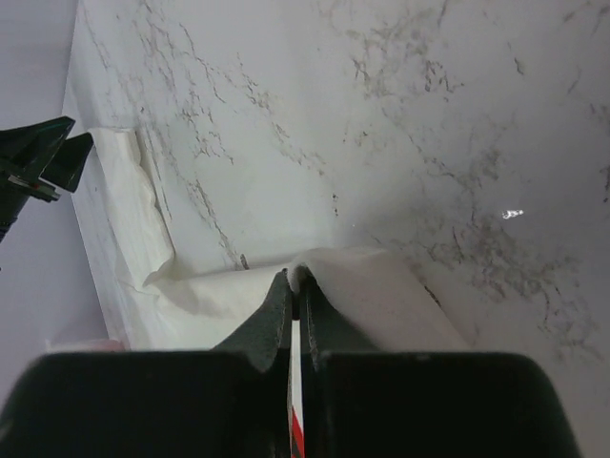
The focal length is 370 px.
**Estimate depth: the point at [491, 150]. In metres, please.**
0.10 m

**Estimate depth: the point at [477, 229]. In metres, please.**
0.11 m

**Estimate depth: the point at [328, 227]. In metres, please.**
0.16 m

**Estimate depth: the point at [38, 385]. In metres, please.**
0.03 m

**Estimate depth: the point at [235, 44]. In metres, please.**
0.19 m

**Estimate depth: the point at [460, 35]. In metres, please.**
0.10 m

